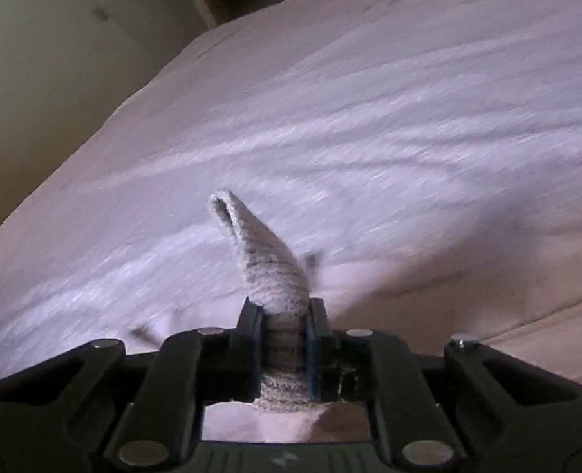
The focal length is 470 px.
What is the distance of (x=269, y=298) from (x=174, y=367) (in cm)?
5.1

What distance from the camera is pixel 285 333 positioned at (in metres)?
0.127

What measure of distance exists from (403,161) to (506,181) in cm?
11.3

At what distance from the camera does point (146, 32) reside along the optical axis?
8.739 feet

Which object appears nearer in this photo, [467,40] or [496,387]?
[496,387]

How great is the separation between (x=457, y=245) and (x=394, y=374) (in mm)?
277

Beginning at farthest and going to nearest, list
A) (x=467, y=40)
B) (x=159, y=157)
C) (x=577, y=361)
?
(x=159, y=157) > (x=467, y=40) > (x=577, y=361)

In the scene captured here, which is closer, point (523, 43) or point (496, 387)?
point (496, 387)

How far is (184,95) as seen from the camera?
0.968 m

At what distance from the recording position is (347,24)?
2.929ft

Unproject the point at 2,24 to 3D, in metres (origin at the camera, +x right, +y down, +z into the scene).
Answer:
(-1.361, -0.965, 1.800)

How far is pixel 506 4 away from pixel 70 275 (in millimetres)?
751

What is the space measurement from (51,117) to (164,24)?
114.5cm

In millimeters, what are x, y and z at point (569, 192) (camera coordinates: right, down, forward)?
(210, -29, 319)

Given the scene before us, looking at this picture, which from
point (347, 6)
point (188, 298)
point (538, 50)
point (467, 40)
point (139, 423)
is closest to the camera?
point (139, 423)

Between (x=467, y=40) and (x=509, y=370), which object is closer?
(x=509, y=370)

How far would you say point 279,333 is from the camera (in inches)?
5.00

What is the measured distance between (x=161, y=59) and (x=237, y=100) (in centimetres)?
226.3

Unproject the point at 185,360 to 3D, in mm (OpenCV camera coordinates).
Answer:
(-19, 23, 85)

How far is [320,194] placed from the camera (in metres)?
0.467

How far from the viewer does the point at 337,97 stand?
62.3 cm

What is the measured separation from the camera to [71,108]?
7.095ft

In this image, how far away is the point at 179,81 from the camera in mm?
1087
